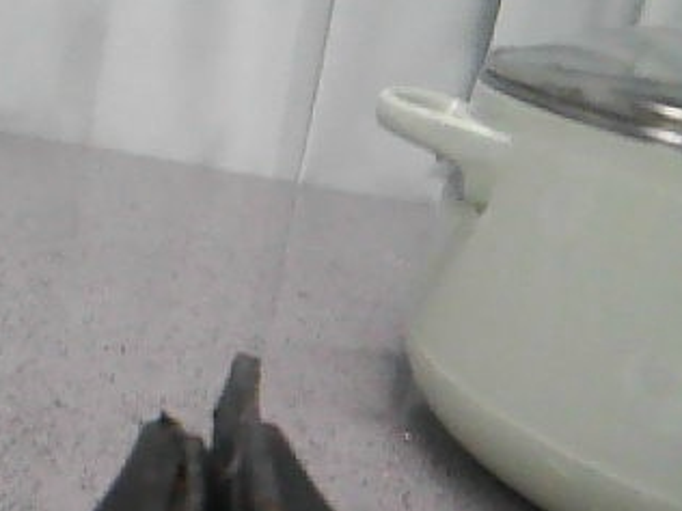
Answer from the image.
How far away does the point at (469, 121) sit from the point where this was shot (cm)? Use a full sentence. From the viewpoint of this photo, the point at (469, 121) is 36.6 cm away.
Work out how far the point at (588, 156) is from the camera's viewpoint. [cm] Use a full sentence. The camera sees the point at (588, 156) at a depth of 32.8 cm.
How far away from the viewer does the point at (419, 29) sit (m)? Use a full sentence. The depth of the point at (419, 29) is 0.767 m.
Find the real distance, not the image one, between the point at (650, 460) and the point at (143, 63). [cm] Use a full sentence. The vector from the point at (650, 460) to the point at (143, 63) has a length of 54.5 cm.
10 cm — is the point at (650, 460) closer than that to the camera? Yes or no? No
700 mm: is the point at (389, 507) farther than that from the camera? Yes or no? No
